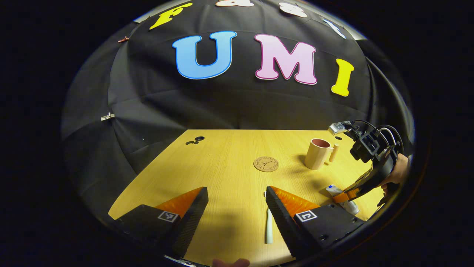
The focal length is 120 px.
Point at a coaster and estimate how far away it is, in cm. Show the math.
Position in the image: (265, 163)
Endpoints: (253, 164), (278, 164)
Size in the image = 278 - 253 = 25 px
Physical size ≈ 9.2 cm
Distance = focal length * physical size / size in the image = 120 * 9.2 / 25 = 44.2 cm
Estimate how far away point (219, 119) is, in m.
0.676
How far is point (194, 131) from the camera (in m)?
0.716
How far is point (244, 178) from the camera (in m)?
0.351
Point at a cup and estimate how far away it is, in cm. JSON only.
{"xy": [320, 149], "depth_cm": 31.3}
